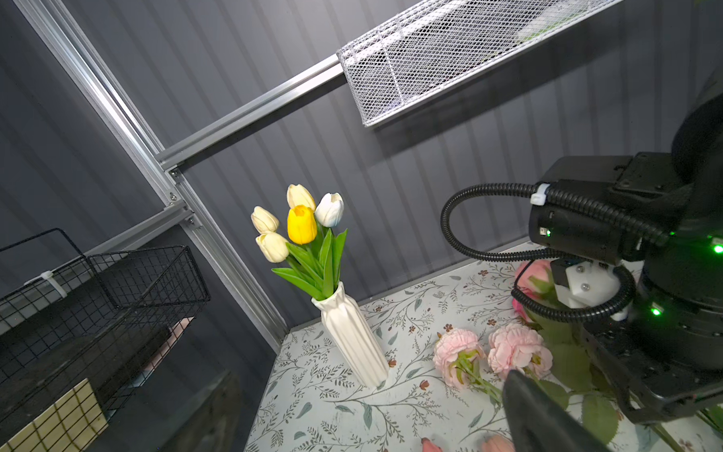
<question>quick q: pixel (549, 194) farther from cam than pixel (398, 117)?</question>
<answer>no</answer>
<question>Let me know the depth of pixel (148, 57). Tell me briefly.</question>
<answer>Roughly 0.509 m from the viewpoint.</answer>
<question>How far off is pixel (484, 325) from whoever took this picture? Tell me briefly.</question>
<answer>Maybe 0.453 m.</answer>
